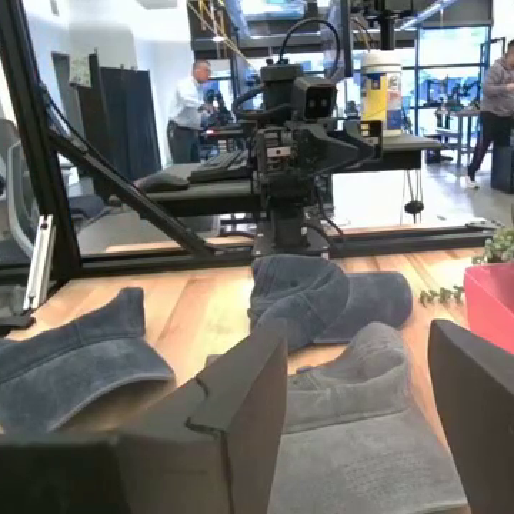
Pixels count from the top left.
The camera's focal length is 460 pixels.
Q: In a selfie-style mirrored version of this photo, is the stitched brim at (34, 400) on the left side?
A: no
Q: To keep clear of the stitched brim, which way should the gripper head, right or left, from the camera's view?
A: right
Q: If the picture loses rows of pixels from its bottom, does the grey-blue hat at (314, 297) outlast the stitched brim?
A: yes
